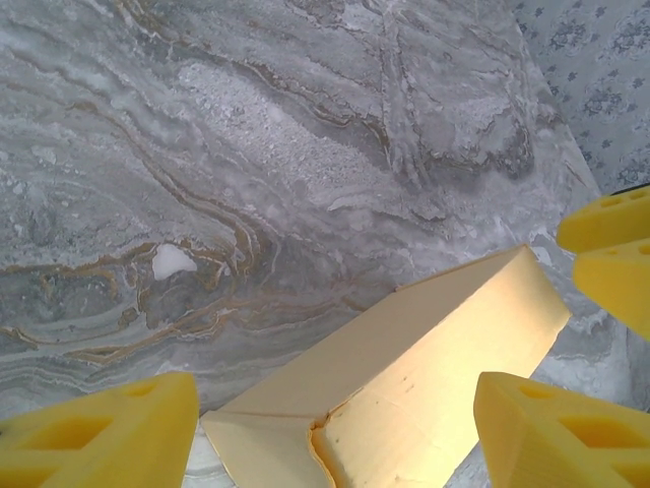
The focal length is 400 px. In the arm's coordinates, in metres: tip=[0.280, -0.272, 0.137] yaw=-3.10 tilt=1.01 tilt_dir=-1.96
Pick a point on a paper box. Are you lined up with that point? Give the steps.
Paper box: at (369, 409)
Where the gripper would land if lowered straight down: (192, 409)
Error right in the image ≈ 0.024 m
Error up in the image ≈ -0.002 m
Image right, in the arm's axes = (cos(yaw), sin(yaw)) = (cos(-3.10), sin(-3.10)) = (-0.999, -0.042)
Image up, in the arm's axes = (-sin(yaw), cos(yaw)) = (0.042, -0.999)
Move = error right · image right + error up · image up = 0.024 · (-0.999, -0.042) + (-0.002) · (0.042, -0.999) = (-0.024, 0.001) m
New position = tip + move = (0.280, -0.272) + (-0.024, 0.001) = (0.256, -0.271) m
Distance to move = √((-0.024)² + 0.001²) = 0.024 m
Lined up (within 0.02 m)? 0.024 ≥ 0.02, so no
